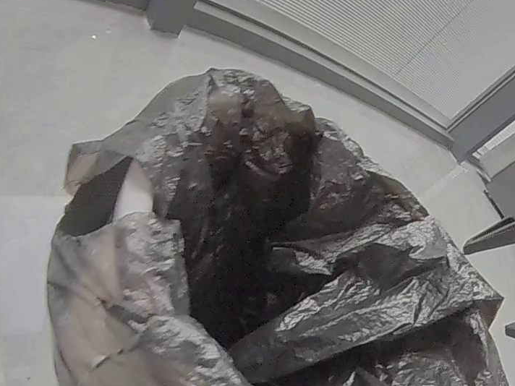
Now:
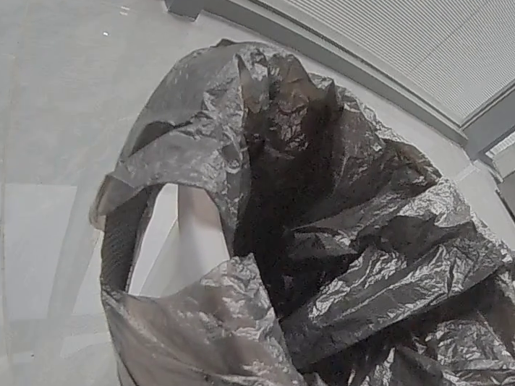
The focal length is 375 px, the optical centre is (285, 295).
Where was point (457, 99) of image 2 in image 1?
[443, 101]
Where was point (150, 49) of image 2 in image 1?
[133, 68]
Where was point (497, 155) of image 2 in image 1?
[484, 155]
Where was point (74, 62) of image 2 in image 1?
[59, 85]
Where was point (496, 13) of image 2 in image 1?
[478, 14]
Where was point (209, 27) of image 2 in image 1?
[192, 43]
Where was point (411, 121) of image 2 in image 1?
[396, 126]
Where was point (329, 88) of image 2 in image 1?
[306, 114]
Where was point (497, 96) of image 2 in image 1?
[482, 96]
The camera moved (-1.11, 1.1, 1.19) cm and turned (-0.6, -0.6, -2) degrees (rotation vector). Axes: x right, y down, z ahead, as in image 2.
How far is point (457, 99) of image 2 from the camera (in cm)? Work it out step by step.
Match in image 1: (443, 101)
Lens distortion: too large to triangulate
Estimated depth ≈ 142.7 cm
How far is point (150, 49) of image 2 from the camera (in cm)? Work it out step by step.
Match in image 1: (133, 68)
Lens distortion: too large to triangulate
Estimated depth ≈ 53.5 cm
